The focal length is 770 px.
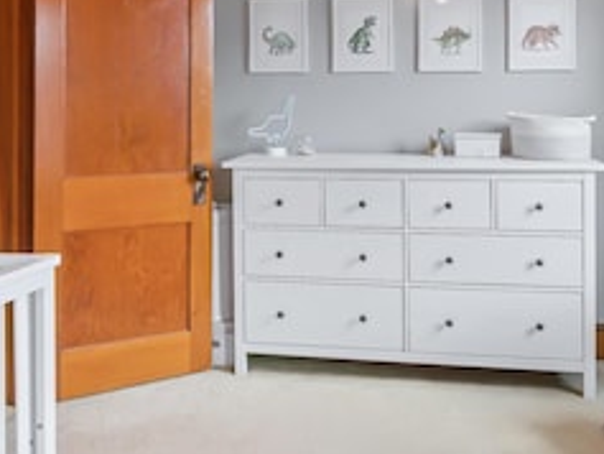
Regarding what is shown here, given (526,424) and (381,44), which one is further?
(381,44)

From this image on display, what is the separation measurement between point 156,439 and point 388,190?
4.33 feet

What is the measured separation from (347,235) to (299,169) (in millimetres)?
348

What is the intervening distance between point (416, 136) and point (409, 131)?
4cm

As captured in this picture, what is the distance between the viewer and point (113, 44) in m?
3.14

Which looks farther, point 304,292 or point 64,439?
point 304,292

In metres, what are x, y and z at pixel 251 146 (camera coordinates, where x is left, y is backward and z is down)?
(0.26, -3.84, -0.42)

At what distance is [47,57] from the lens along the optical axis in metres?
2.96

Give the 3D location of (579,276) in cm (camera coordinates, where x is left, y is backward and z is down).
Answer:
(-110, -308, 18)

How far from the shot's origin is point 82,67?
10.1 feet

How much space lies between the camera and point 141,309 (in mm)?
3319

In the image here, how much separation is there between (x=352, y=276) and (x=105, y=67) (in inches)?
53.4

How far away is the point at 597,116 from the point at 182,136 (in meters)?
1.88

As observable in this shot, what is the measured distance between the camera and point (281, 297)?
337 centimetres

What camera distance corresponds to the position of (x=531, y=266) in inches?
123

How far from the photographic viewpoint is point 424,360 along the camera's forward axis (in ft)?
10.7

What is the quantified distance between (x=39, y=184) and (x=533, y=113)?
7.22ft

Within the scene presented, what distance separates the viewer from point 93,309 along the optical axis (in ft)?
10.5

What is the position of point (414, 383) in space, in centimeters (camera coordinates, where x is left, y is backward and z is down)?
(-47, -332, 64)

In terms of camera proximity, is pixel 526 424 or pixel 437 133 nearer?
pixel 526 424

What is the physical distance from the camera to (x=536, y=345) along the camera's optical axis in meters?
3.16
